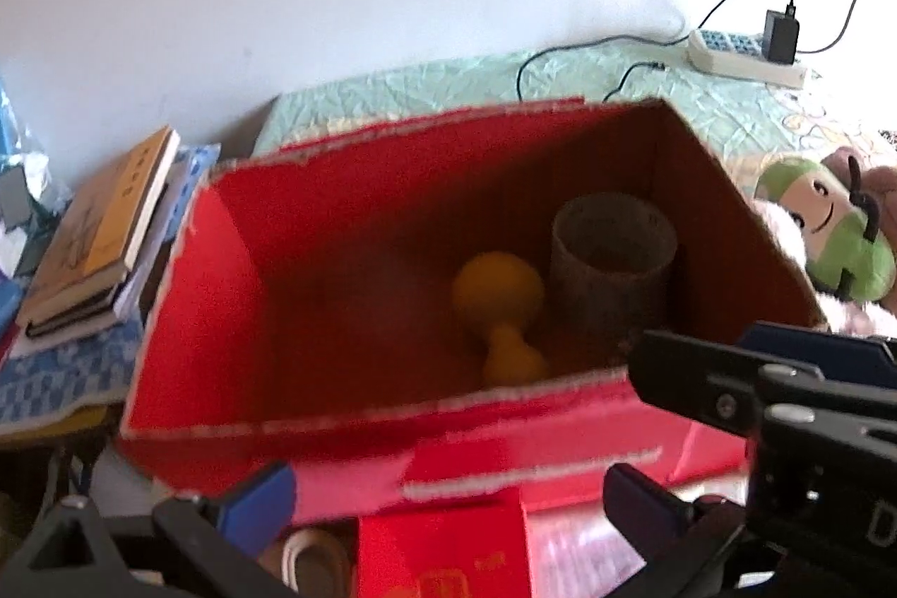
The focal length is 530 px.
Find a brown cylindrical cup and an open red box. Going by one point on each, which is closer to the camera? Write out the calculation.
Brown cylindrical cup: pixel (613, 256), depth: about 36.3 cm
Open red box: pixel (214, 309), depth: about 28.0 cm
Compare the depths: 28.0 < 36.3
Closer to the camera: open red box
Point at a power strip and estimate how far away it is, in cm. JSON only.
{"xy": [744, 55], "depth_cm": 52.7}
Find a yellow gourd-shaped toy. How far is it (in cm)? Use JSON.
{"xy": [500, 309], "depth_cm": 30.8}
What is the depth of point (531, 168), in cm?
31.8
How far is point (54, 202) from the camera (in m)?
0.605
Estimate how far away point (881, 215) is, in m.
0.299
